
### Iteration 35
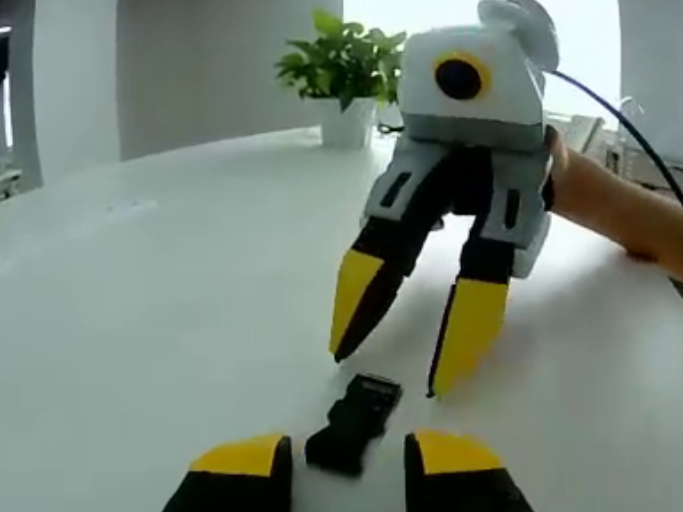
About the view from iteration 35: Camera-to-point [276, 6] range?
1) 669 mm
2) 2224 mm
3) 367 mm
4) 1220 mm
2


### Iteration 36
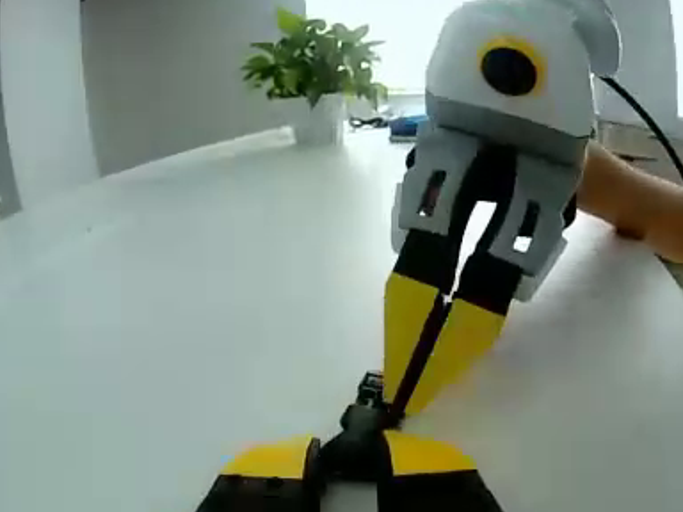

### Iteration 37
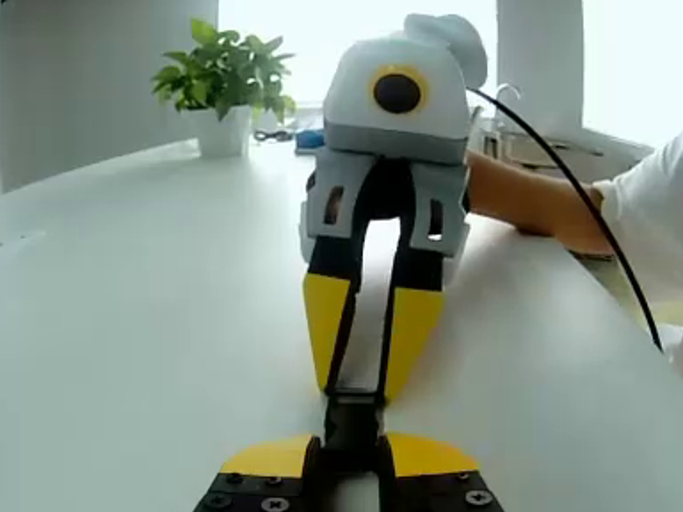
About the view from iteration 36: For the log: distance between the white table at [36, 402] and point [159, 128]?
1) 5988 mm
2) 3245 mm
2

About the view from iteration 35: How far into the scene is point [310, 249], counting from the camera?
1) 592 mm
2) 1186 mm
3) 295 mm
3

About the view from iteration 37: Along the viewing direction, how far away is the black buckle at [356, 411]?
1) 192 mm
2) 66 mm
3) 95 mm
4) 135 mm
4

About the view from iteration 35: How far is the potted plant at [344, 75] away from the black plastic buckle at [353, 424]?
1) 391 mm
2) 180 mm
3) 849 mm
3

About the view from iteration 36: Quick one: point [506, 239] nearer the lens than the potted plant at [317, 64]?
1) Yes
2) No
1

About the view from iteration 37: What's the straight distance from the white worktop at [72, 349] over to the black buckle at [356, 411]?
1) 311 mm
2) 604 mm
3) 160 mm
3

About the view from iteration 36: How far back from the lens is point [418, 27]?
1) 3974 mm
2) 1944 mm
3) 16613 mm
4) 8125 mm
2

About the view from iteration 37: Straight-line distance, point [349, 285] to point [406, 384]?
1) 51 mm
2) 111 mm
1

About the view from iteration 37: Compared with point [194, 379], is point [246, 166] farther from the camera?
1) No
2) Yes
2

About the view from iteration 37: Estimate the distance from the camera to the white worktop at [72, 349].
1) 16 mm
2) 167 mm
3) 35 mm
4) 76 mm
2

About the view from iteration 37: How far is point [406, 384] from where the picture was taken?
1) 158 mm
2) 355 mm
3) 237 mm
1

